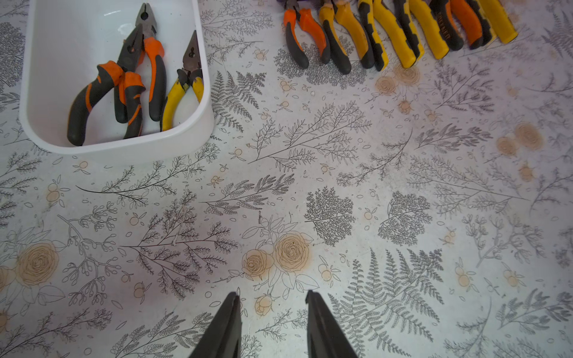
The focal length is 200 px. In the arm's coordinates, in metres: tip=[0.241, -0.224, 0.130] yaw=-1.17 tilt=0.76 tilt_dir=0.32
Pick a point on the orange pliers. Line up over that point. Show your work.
Orange pliers: at (295, 15)
Where the gripper would land: (272, 272)
Error right in the picture ≈ 0.028 m
Error up in the picture ≈ 0.299 m
Picture right, in the arm's axes = (cos(yaw), sin(yaw)) = (cos(-1.17), sin(-1.17)) = (0.390, -0.921)
Picture up, in the arm's axes = (-sin(yaw), cos(yaw)) = (0.921, 0.390)
Move = error right · picture right + error up · picture up = 0.028 · (0.390, -0.921) + 0.299 · (0.921, 0.390) = (0.286, 0.091) m
New position = tip + move = (0.241, -0.224) + (0.286, 0.091) = (0.527, -0.133) m
Distance to move = √(0.286² + 0.091²) = 0.300 m
Lined up before the move (within 0.02 m)? 0.300 ≥ 0.02, so no
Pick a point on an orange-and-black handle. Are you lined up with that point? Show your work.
Orange-and-black handle: at (110, 72)
Where the gripper would land: (272, 272)
Error right in the picture ≈ -0.176 m
Error up in the picture ≈ 0.192 m
Picture right, in the arm's axes = (cos(yaw), sin(yaw)) = (cos(-1.17), sin(-1.17)) = (0.390, -0.921)
Picture up, in the arm's axes = (-sin(yaw), cos(yaw)) = (0.921, 0.390)
Move = error right · picture right + error up · picture up = -0.176 · (0.390, -0.921) + 0.192 · (0.921, 0.390) = (0.108, 0.237) m
New position = tip + move = (0.241, -0.224) + (0.108, 0.237) = (0.349, 0.013) m
Distance to move = √(0.108² + 0.237²) = 0.260 m
Lined up (within 0.02 m)? 0.260 ≥ 0.02, so no
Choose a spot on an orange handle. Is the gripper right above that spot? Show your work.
Orange handle: at (462, 10)
Where the gripper would land: (272, 272)
Error right in the picture ≈ 0.280 m
Error up in the picture ≈ 0.338 m
Picture right, in the arm's axes = (cos(yaw), sin(yaw)) = (cos(-1.17), sin(-1.17)) = (0.390, -0.921)
Picture up, in the arm's axes = (-sin(yaw), cos(yaw)) = (0.921, 0.390)
Move = error right · picture right + error up · picture up = 0.280 · (0.390, -0.921) + 0.338 · (0.921, 0.390) = (0.420, -0.126) m
New position = tip + move = (0.241, -0.224) + (0.420, -0.126) = (0.661, -0.350) m
Distance to move = √(0.420² + (-0.126)²) = 0.438 m
Lined up (within 0.02 m)? 0.438 ≥ 0.02, so no
